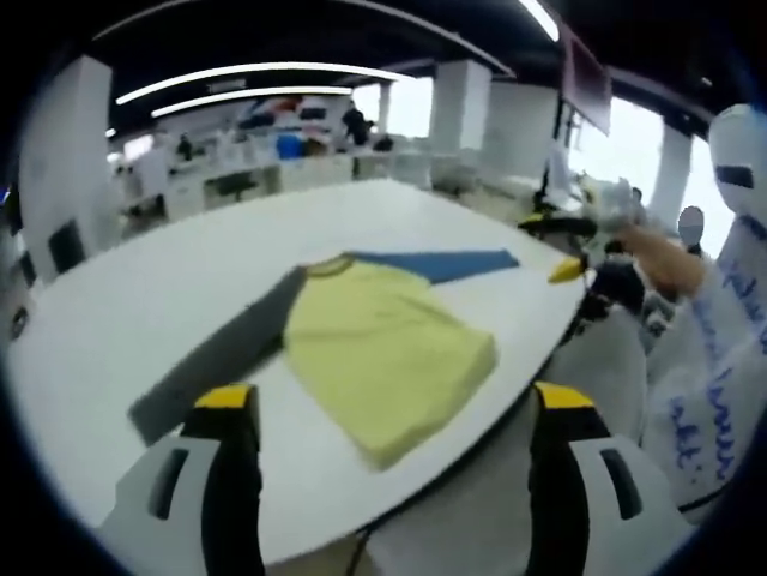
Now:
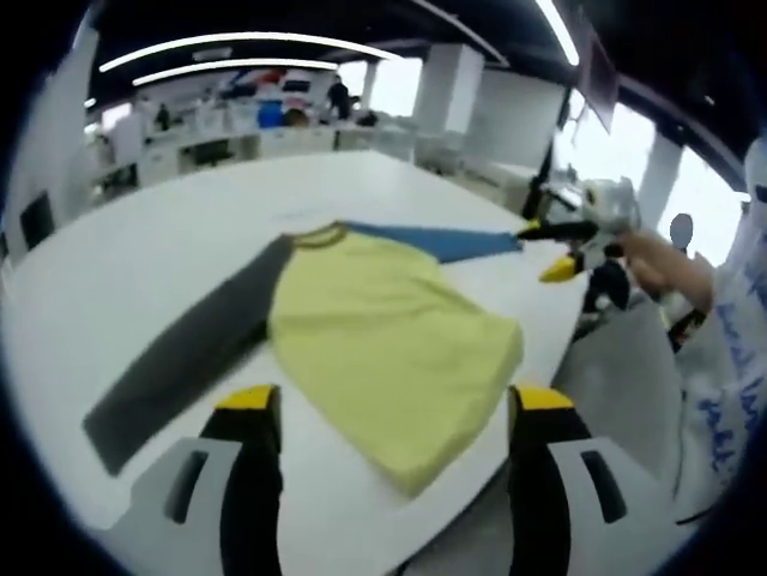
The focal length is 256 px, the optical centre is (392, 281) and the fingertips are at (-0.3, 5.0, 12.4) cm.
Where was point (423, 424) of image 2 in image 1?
[397, 413]
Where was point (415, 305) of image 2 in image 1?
[404, 321]
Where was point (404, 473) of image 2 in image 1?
[377, 451]
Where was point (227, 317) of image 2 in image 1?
[251, 332]
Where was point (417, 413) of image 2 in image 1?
[394, 405]
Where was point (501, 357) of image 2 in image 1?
[471, 362]
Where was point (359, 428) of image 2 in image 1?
[348, 415]
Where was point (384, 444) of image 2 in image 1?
[365, 428]
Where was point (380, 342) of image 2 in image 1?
[371, 351]
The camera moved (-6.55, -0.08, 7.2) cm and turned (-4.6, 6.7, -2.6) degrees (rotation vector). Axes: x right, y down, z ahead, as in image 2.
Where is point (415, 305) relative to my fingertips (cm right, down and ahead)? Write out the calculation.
In image 1: (404, 321)
Lens distortion: small
With the camera's turn undone = (404, 321) rotated by (4.6, -6.7, 2.6) degrees = (373, 300)
Shift in x = 373 − 415 = -42 px
Pixels from centre = 373 − 392 = -19 px
Depth = (focal length × move right − pixels from centre × move ahead) / shift = (256 × (-6.55) − (-19) × 7.2) / (-42) = (-1676.8 − (-136.8)) / (-42) = -1540 / (-42) = 36.7 cm
Right of the camera = (x − centre x) × depth / focal length = (415 − 392) × 36.7 / 256 = 3.3 cm
Down from the camera = (y − centre y) × depth / focal length = (305 − 281) × 36.7 / 256 = 3.4 cm
From the fingertips = (right, down, depth) − fingertips = (3.3, 3.4, 36.7) − (-0.3, 5.0, 12.4) = (3.6, -1.6, 24.3) cm
Is that point where the fingertips would close? no
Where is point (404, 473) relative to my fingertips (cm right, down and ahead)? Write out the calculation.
In image 1: (377, 451)
Lens distortion: too large to triangulate
Depth by eye ≈ 17.1 cm
Right of the camera ≈ 1.0 cm
Down from the camera ≈ 16.2 cm
From the fingertips = (right, down, depth) − fingertips = (1.0, 16.2, 17.1) − (-0.3, 5.0, 12.4) = (1.3, 11.2, 4.7) cm
Is that point where the fingertips would close? no
